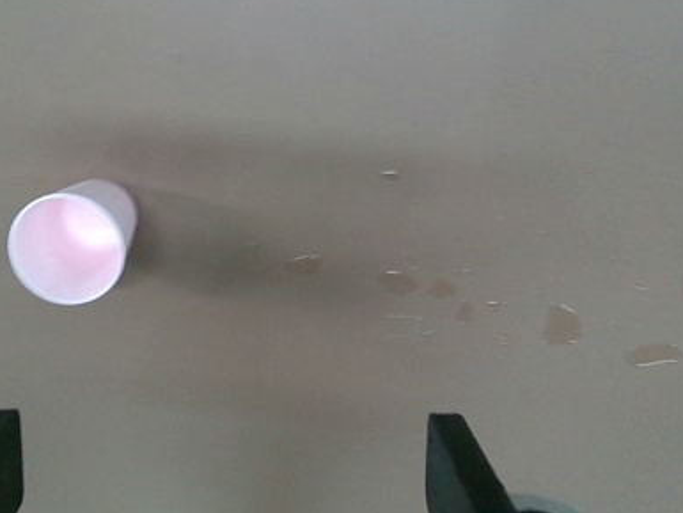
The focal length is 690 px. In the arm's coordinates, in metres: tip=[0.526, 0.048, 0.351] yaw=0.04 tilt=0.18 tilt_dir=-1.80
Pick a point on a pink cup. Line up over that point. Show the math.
Pink cup: at (71, 238)
Going straight down, the gripper lands at: (280, 127)
Error right in the picture ≈ -0.158 m
Error up in the picture ≈ -0.081 m
Picture right, in the arm's axes = (cos(yaw), sin(yaw)) = (cos(0.04), sin(0.04)) = (0.999, 0.040)
Picture up, in the arm's axes = (-sin(yaw), cos(yaw)) = (-0.040, 0.999)
Move = error right * picture right + error up * picture up = -0.158 * (0.999, 0.040) + (-0.081) * (-0.040, 0.999) = (-0.155, -0.087) m
Target = tip + move = (0.526, 0.048) + (-0.155, -0.087) = (0.371, -0.039) m
Distance to move = sqrt((-0.155)^2 + (-0.087)^2) = 0.178 m
Lined up before moving (within 0.02 m)? 0.178 >= 0.02, so no
